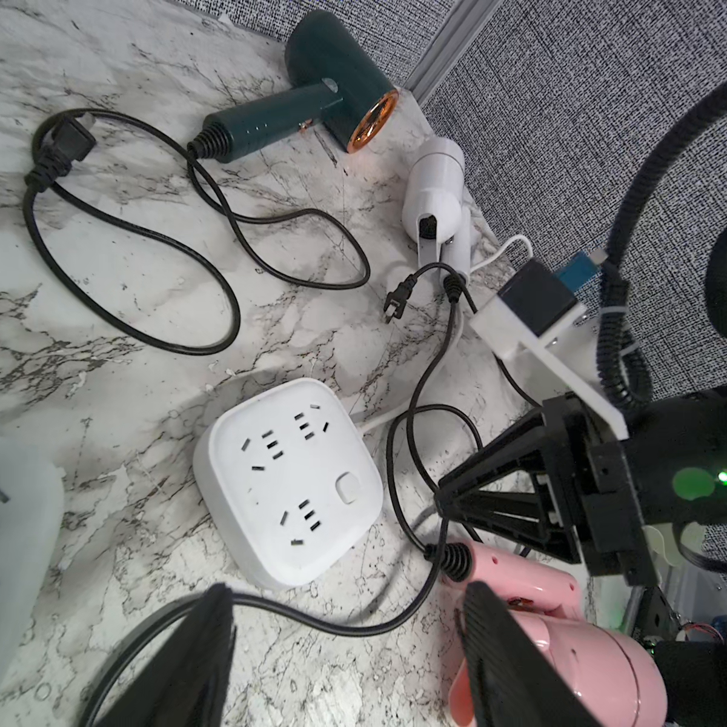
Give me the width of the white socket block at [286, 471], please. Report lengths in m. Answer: 0.097 meters
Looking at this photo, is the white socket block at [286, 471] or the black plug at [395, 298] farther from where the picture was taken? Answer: the black plug
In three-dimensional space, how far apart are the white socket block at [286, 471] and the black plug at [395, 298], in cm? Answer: 20.4 centimeters
